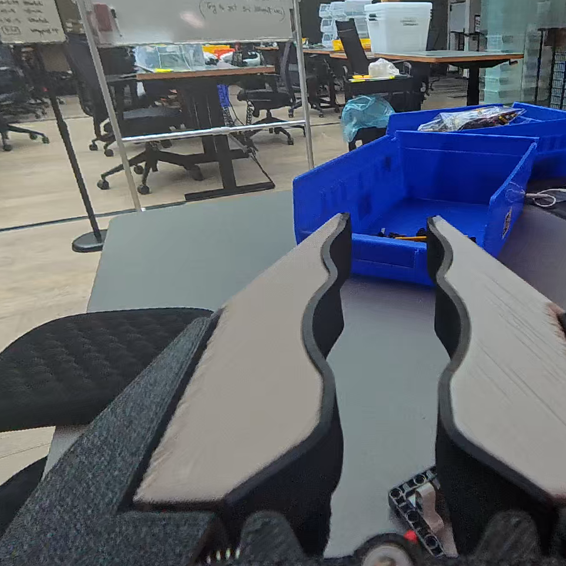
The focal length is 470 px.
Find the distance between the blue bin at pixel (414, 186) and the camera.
About 70.0 cm.

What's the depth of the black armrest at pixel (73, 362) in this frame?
Looks like 41.0 cm.

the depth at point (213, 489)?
That's 6.9 cm.

